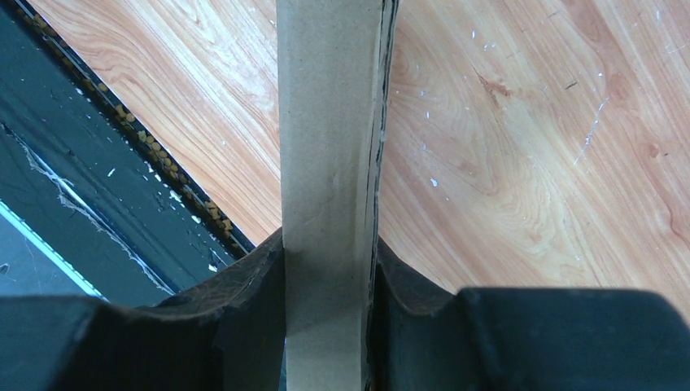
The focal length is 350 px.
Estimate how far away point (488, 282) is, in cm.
26.4
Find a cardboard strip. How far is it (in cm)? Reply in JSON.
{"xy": [334, 32], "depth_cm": 9.5}
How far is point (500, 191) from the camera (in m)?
0.24
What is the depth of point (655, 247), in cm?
24.5
